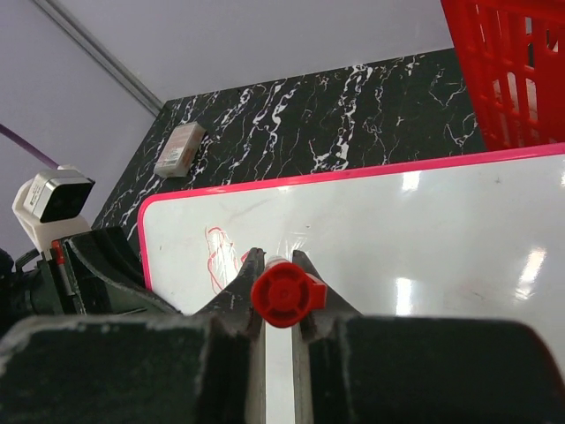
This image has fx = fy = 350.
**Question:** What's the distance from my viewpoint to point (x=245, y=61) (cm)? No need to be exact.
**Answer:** Roughly 65 cm.

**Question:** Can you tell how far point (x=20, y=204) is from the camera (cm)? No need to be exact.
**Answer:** Roughly 29 cm.

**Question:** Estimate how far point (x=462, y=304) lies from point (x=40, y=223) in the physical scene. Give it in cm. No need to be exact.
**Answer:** Roughly 33 cm.

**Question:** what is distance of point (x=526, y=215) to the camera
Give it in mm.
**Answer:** Roughly 179 mm.

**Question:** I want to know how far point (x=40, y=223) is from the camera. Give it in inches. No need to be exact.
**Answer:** Roughly 12 in.

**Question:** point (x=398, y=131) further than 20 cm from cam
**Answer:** Yes.

